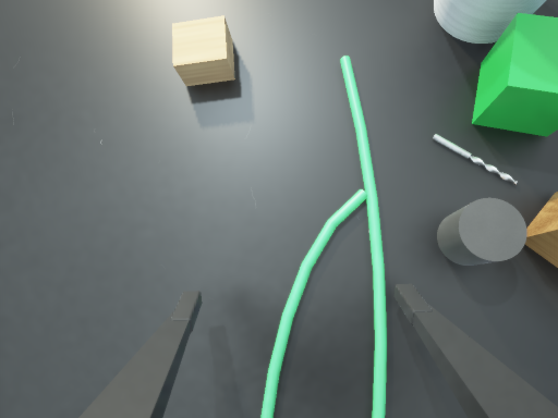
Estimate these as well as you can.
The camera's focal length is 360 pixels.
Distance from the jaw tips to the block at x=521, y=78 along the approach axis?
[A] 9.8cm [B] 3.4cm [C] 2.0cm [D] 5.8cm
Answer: C
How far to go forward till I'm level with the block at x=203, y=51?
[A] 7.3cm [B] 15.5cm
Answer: A
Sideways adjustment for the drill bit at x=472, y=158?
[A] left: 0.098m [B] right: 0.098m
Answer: B
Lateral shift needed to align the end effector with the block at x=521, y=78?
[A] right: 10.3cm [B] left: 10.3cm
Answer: A
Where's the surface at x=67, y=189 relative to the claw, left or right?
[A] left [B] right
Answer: A
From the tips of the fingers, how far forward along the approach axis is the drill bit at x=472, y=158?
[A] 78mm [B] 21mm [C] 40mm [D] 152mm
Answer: C
